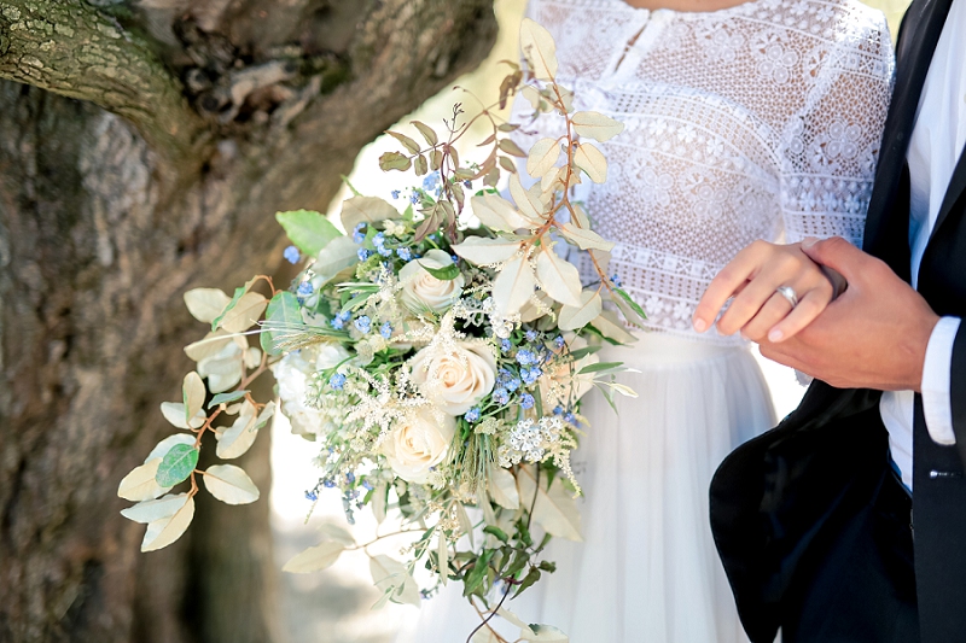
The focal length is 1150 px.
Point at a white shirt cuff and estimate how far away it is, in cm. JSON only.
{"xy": [940, 381], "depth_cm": 86.6}
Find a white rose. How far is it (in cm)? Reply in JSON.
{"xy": [455, 375], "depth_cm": 90.1}
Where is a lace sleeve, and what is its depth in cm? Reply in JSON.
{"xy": [838, 135], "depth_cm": 105.8}
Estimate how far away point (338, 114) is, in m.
1.238
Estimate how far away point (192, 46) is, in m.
1.137
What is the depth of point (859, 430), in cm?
105.7
